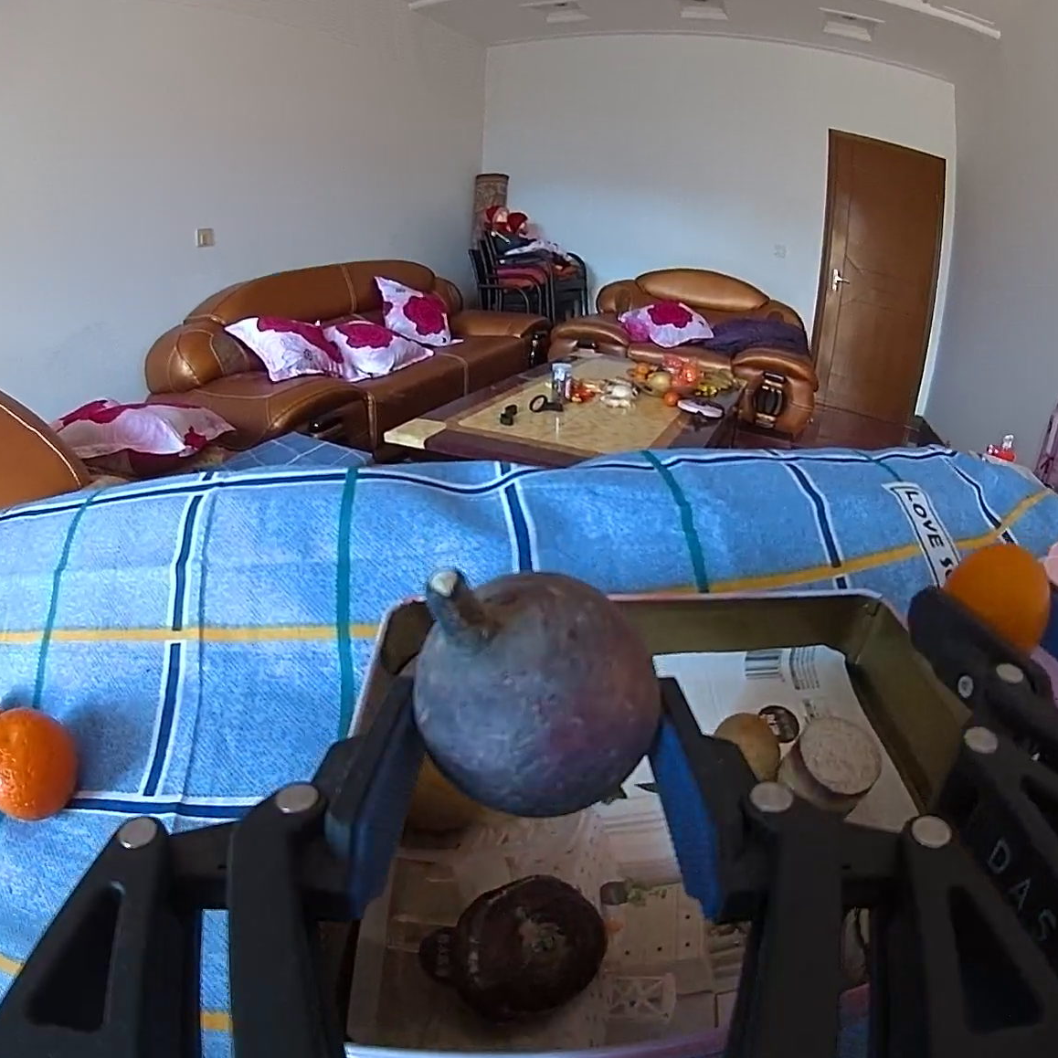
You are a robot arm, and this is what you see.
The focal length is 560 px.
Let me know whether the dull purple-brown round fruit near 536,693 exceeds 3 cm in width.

yes

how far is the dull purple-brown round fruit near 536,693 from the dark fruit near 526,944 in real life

7.4 cm

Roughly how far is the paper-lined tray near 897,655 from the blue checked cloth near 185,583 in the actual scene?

30.1 cm

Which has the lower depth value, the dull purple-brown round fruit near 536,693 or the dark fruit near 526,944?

the dull purple-brown round fruit

